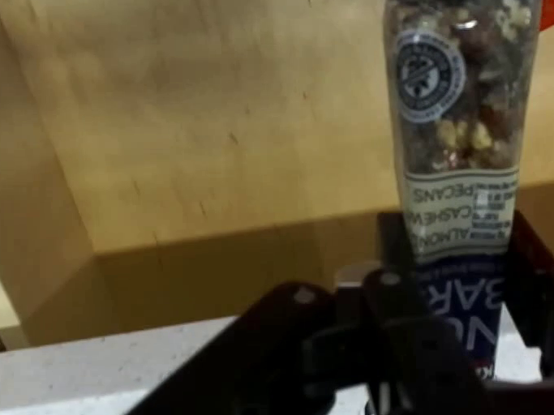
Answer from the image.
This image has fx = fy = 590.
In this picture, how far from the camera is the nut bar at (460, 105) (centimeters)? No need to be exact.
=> Approx. 13 centimeters
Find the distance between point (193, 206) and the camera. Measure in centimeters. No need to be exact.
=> Approx. 37 centimeters
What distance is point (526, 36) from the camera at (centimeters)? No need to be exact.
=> Approx. 12 centimeters
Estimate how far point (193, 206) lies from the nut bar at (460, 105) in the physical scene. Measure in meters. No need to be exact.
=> Approx. 0.26 meters
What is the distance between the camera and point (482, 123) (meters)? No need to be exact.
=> Approx. 0.13 meters
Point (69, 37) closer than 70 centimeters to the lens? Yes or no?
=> Yes
